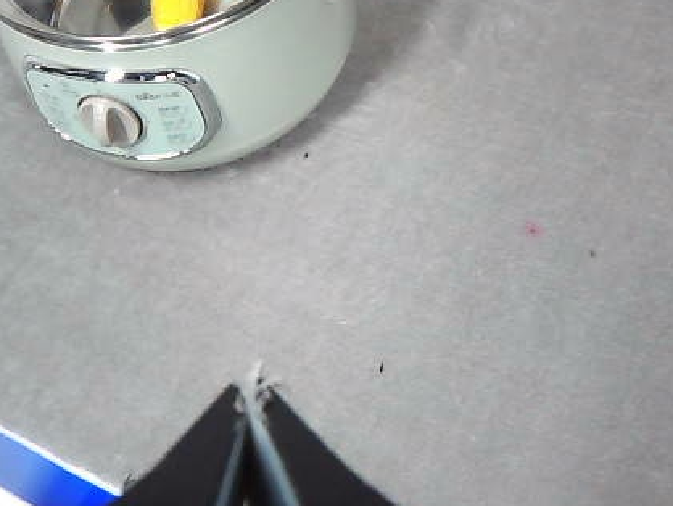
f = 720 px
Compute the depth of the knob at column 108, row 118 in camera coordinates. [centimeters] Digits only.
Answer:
43.5
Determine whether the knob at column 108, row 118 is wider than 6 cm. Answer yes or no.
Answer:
no
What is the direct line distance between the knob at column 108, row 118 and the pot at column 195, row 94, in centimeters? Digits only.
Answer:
5.5
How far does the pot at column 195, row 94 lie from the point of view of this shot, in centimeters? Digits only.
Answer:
42.6
